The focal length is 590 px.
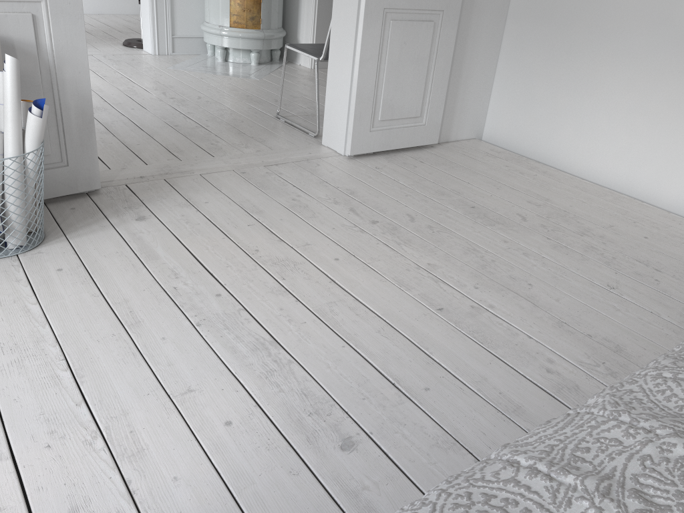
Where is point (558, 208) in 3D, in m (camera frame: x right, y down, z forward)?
(1.05, -0.22, 2.87)

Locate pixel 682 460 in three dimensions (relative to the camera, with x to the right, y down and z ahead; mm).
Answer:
(331, 200, 576)

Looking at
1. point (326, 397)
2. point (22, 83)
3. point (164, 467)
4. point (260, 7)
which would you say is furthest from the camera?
point (260, 7)

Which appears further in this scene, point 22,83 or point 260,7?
point 260,7

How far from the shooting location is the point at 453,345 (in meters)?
1.76

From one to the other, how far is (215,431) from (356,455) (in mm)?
329

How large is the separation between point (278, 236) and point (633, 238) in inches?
61.7

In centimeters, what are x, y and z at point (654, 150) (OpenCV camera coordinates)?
(159, -53, 302)

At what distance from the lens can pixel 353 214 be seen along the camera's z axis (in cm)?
257

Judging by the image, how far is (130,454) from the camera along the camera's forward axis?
129cm

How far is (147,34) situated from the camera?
17.7 ft

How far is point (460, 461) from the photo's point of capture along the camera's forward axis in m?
1.36

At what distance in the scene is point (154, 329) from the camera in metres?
1.69

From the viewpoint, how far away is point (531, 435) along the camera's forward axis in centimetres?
65

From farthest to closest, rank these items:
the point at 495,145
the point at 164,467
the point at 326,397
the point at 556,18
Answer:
the point at 495,145 > the point at 556,18 > the point at 326,397 > the point at 164,467

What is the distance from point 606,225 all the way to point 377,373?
164 centimetres

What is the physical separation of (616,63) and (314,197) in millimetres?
1761

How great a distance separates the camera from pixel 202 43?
5.63 m

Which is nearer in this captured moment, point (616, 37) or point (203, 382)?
point (203, 382)

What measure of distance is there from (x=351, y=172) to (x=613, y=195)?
4.54 feet

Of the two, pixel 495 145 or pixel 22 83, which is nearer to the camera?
pixel 22 83

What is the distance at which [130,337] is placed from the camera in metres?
1.67

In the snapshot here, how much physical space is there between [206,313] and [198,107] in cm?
248
